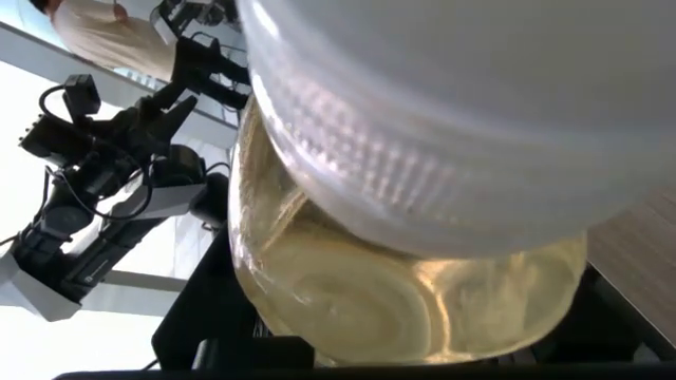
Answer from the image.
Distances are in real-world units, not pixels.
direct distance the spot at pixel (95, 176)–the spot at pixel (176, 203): 11 cm
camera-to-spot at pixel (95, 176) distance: 49 cm
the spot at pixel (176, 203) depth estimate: 53 cm
